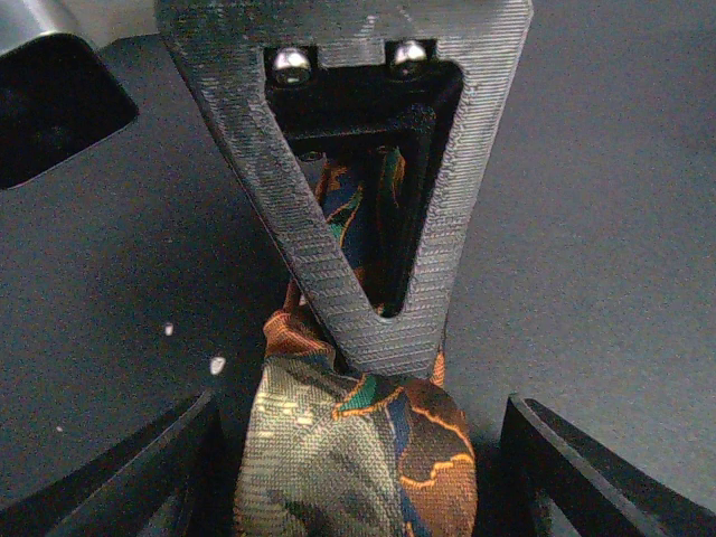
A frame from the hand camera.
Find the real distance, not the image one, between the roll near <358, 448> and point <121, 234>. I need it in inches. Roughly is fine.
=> 4 inches or so.
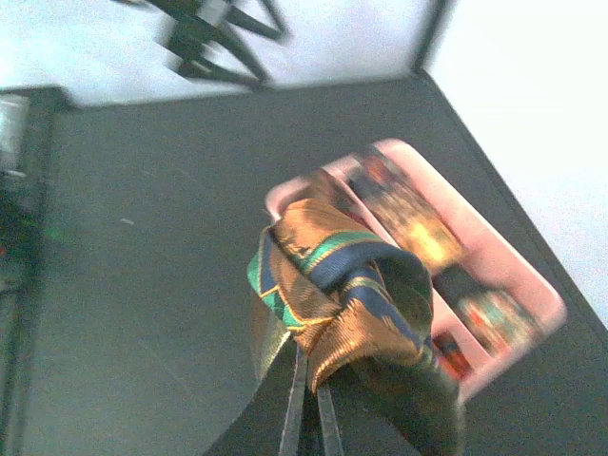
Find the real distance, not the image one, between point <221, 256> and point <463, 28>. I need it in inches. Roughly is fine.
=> 23 inches or so.
